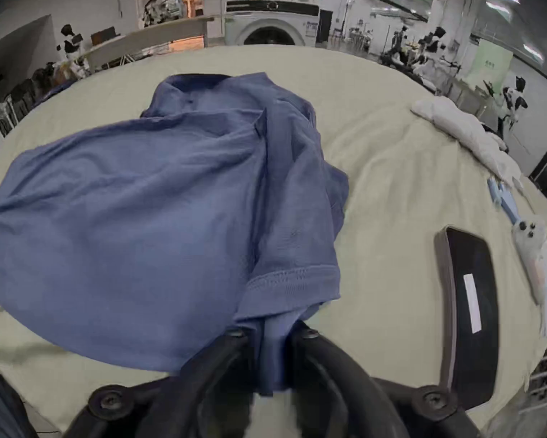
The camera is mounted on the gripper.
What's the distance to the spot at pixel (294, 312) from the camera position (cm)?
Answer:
roughly 8.4 centimeters
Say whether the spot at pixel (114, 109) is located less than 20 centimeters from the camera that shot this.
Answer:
nope
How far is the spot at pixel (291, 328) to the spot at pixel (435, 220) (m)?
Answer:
roughly 0.172 meters
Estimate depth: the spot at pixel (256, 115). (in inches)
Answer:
roughly 6.5 inches
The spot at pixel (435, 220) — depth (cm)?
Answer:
roughly 15.7 centimeters
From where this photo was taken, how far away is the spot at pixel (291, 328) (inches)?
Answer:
roughly 3.2 inches
